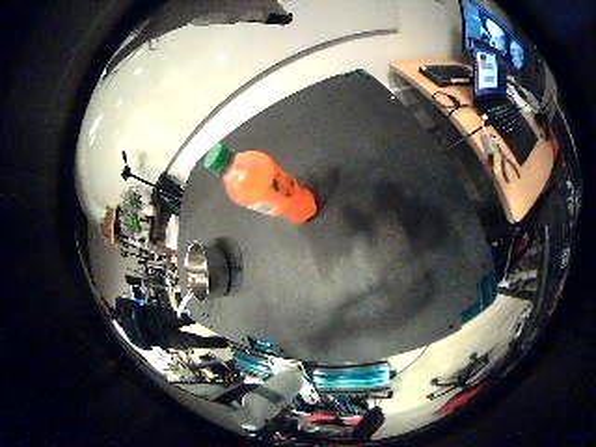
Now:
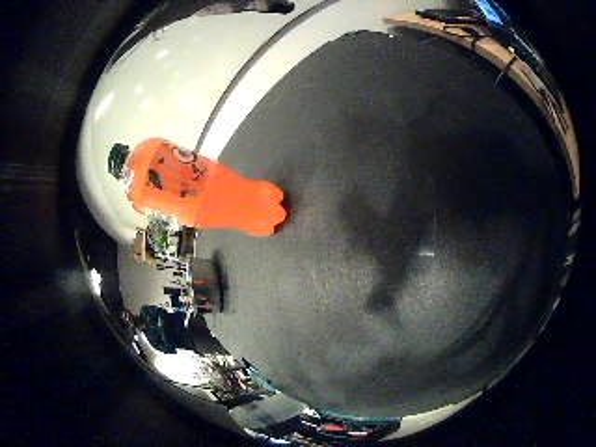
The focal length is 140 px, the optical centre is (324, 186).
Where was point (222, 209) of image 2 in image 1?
[298, 204]
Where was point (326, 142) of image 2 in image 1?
[342, 170]
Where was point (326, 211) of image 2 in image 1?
[342, 210]
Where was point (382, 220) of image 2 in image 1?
[372, 215]
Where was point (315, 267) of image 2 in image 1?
[336, 239]
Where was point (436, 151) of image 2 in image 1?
[399, 187]
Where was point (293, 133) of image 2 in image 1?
[314, 155]
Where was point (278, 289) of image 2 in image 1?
[306, 258]
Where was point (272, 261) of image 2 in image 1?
[301, 240]
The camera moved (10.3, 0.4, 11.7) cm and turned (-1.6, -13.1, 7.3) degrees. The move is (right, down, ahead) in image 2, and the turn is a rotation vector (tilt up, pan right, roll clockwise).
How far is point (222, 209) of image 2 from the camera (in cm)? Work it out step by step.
Match in image 1: (298, 204)
Lens distortion: too large to triangulate
Estimated depth ~ 10.6 cm
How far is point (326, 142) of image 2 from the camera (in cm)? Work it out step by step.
Match in image 1: (342, 170)
Lens distortion: small
Corrected for the turn = (342, 170) rotated by (1.6, 13.1, -7.3) degrees = (374, 161)
Disparity in x = 374 - 326 = 48 px
Pixels from centre = 374 - 324 = 50 px
Depth = (focal length * move right - pixels from centre * move ahead) / disparity = (140 * 10.3 - 50 * 11.7) / 48 = (1442 - 585) / 48 = 857 / 48 = 17.9 cm
